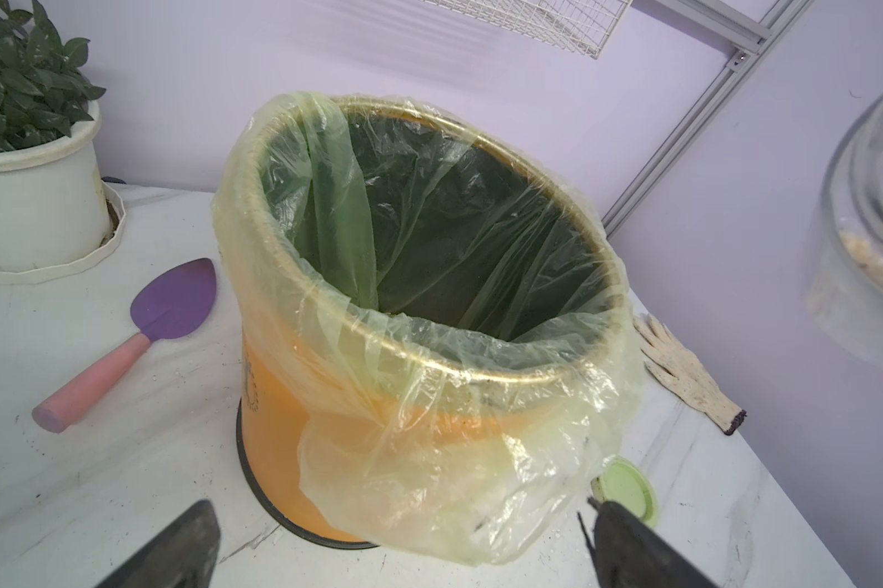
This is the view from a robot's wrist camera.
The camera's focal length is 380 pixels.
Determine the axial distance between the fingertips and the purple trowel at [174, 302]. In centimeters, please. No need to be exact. about 30cm
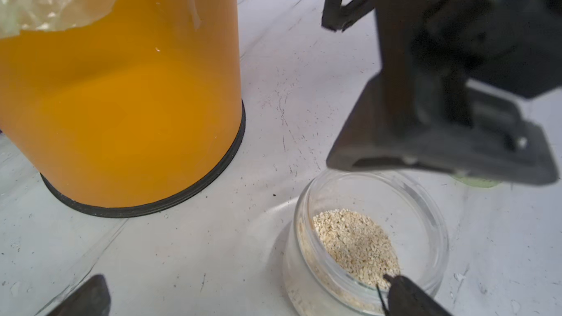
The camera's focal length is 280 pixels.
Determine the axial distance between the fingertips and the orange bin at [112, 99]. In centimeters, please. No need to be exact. about 10cm
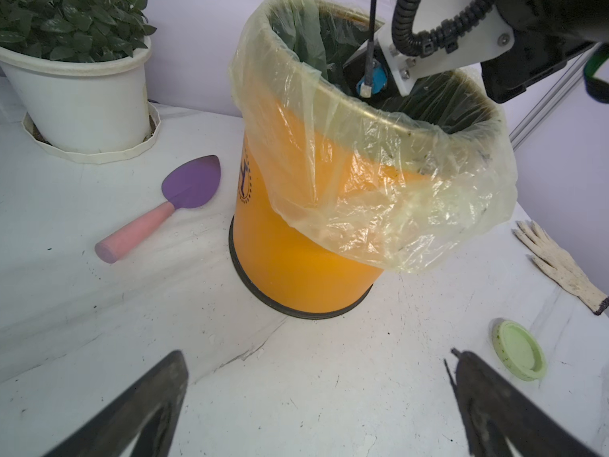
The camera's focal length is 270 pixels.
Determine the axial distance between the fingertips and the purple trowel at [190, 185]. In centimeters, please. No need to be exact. about 32cm
